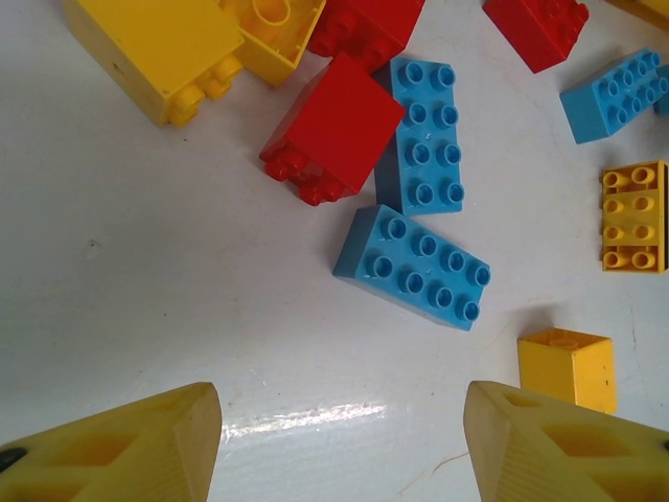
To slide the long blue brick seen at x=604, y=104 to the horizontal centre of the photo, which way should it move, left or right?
left

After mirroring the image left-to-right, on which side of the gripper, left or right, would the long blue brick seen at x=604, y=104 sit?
left

